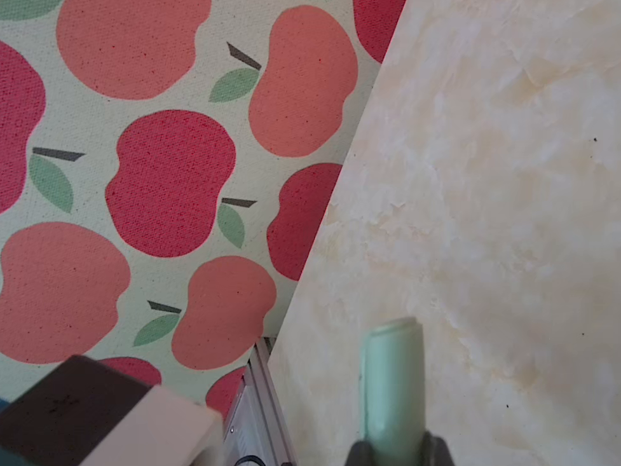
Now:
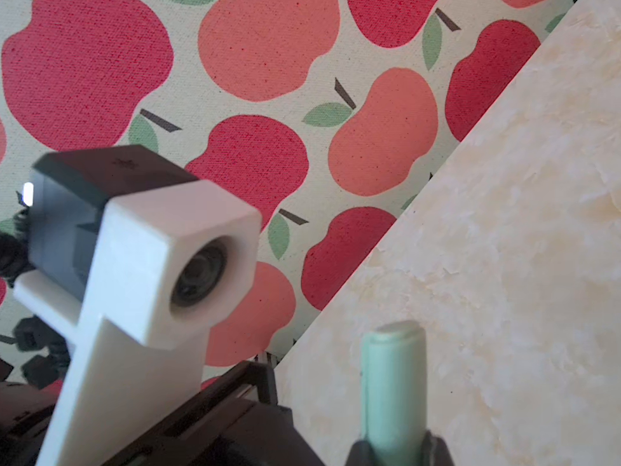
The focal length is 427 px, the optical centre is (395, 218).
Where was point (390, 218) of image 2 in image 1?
[337, 168]
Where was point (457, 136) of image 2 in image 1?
[378, 59]
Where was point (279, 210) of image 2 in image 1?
[222, 200]
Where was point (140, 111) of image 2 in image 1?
[33, 150]
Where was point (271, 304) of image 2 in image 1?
[251, 292]
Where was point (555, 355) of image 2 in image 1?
[504, 257]
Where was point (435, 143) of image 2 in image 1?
[360, 75]
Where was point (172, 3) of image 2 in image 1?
[15, 22]
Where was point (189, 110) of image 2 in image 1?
[85, 132]
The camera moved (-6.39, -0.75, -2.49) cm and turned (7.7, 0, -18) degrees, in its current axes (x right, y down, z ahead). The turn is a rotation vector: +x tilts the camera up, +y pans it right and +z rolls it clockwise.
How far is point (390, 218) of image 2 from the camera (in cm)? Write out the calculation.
Same point in image 1: (337, 168)
Lens distortion: small
With the camera's turn undone = (337, 168) rotated by (-7.7, 0, 18) degrees = (347, 209)
Shift in x = 347 - 390 = -43 px
Pixels from centre = 347 - 395 = -48 px
Depth = (focal length * move right - pixels from centre * move ahead) / shift = (427 * (-6.39) - (-48) * (-2.49)) / (-43) = (-2728.53 - 119.52) / (-43) = -2848.05 / (-43) = 66.2 cm
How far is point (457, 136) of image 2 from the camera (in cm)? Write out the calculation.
Same point in image 1: (378, 59)
Lens distortion: small, but non-square pixels can throw off triangulation
Depth by eye ~ 66.6 cm
